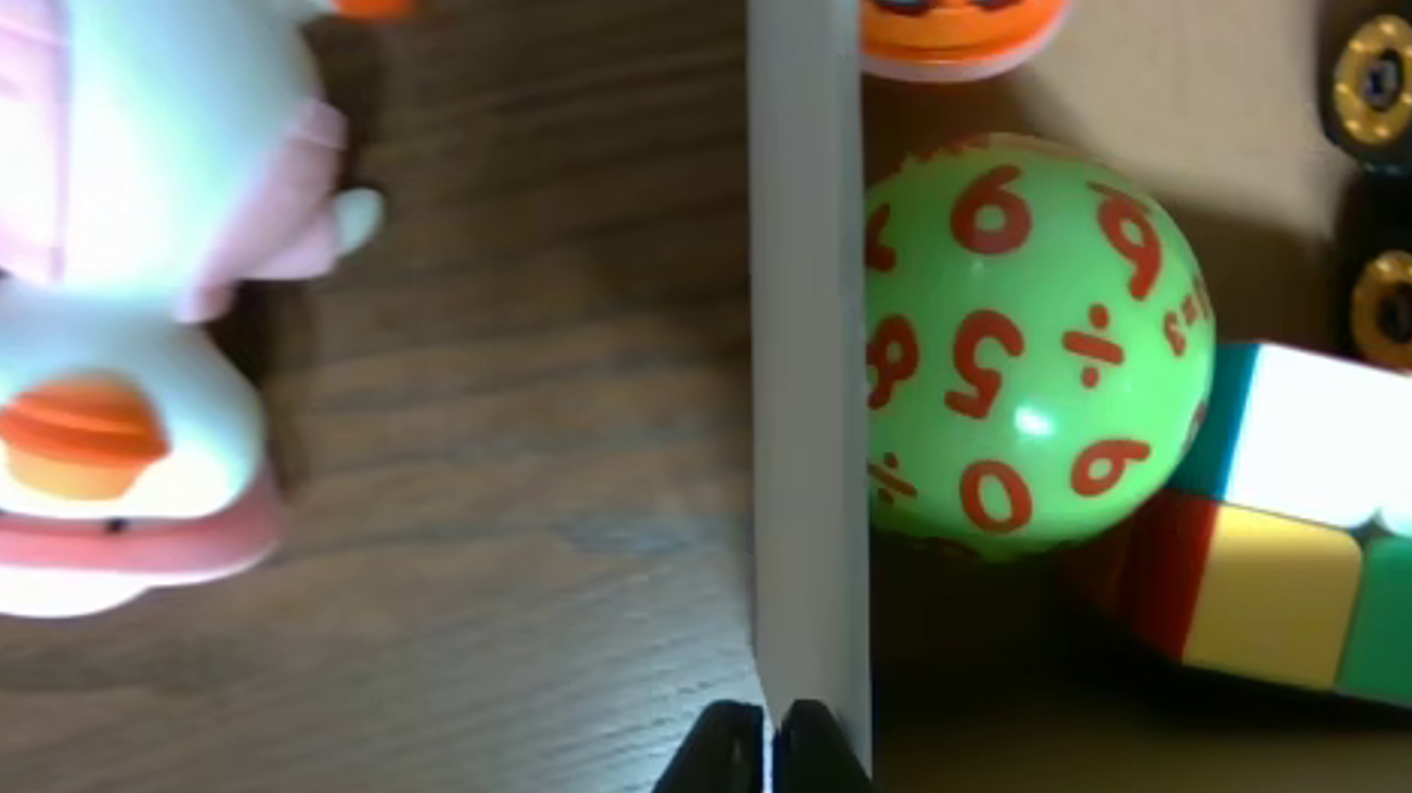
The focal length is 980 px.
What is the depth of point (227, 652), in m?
0.185
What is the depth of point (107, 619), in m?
0.183
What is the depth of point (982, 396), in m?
0.129
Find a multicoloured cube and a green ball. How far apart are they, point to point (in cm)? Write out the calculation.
Multicoloured cube: at (1326, 550), depth ≈ 14.7 cm
Green ball: at (1036, 296), depth ≈ 12.8 cm
Offset across the image ≈ 6.1 cm
Depth offset = 14.7 - 12.8 = 1.9 cm
Total distance = sqrt(offset across the image^2 + depth offset^2) = sqrt(6.1^2 + 1.9^2) = 6.4 cm
